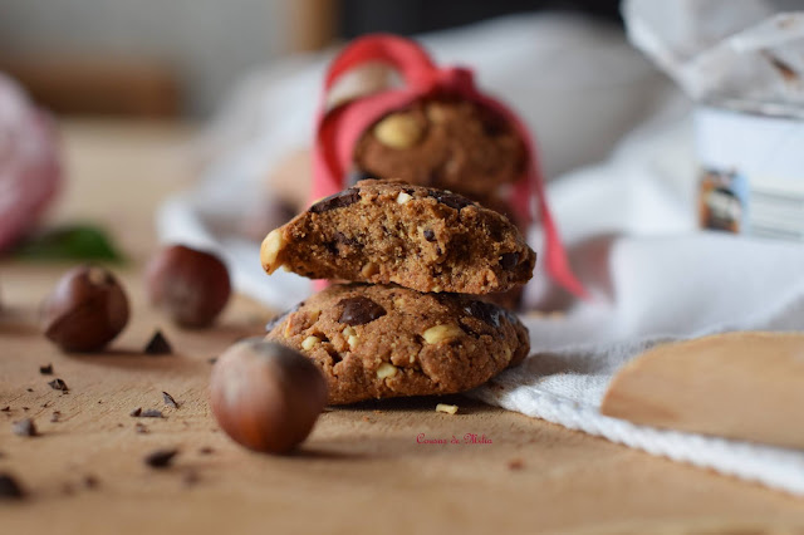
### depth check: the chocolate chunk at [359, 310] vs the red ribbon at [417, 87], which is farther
The red ribbon.

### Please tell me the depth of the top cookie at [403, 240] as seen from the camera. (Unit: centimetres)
Approximately 25.0 centimetres.

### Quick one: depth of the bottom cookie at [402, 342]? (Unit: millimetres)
Approximately 247 millimetres.

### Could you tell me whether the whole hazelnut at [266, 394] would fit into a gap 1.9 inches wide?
Yes.

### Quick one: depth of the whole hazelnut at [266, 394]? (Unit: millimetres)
Approximately 223 millimetres.

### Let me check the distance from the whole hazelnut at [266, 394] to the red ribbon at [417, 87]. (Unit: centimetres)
Approximately 12.3 centimetres.

